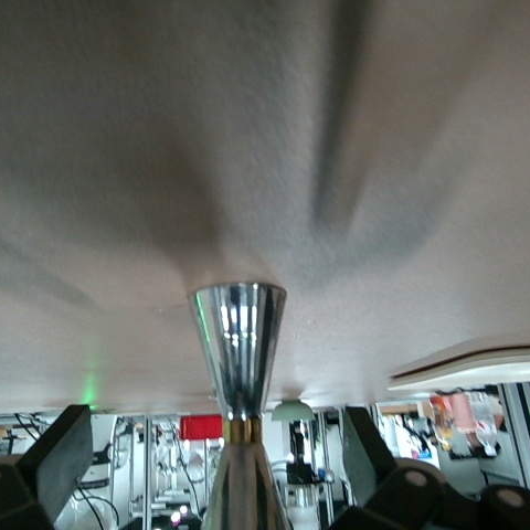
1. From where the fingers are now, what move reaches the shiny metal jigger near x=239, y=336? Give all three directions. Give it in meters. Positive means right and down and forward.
(0.008, -0.037, 0.004)
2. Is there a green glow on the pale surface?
Yes, on the left side.
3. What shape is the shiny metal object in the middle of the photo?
Two cones joined at their narrow ends, like an hourglass.
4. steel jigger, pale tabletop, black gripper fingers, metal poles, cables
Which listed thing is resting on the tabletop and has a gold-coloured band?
Jigger
